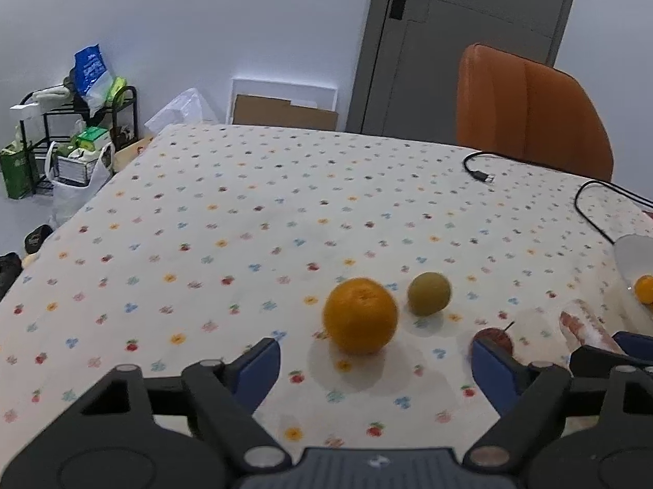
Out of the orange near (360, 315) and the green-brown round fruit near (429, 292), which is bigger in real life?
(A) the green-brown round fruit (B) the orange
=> B
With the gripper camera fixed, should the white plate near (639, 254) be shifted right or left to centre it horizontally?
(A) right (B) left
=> B
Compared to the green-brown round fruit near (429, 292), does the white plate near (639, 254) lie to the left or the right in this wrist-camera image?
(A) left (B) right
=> B
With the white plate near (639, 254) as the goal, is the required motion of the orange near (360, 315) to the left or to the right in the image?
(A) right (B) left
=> A
